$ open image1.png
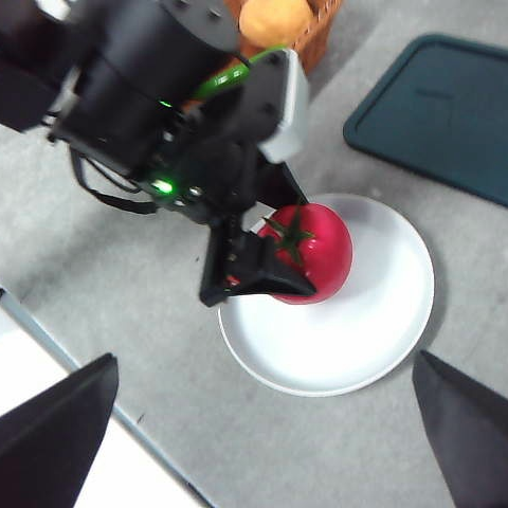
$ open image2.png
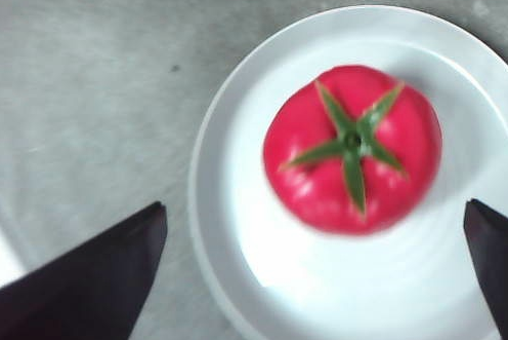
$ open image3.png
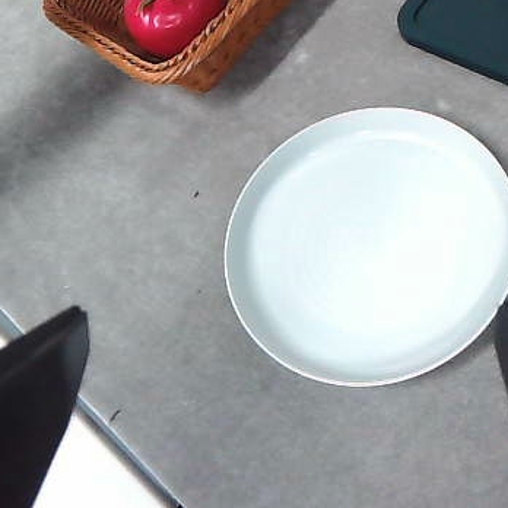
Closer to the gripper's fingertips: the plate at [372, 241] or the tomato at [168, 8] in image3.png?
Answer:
the plate
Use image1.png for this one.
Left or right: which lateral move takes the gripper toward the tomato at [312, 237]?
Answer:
right
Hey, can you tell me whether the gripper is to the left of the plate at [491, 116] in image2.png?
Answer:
yes
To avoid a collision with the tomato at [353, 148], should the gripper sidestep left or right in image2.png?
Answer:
left
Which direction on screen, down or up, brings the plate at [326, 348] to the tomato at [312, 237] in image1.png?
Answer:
up
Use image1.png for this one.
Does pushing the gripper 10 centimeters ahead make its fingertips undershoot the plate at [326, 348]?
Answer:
yes
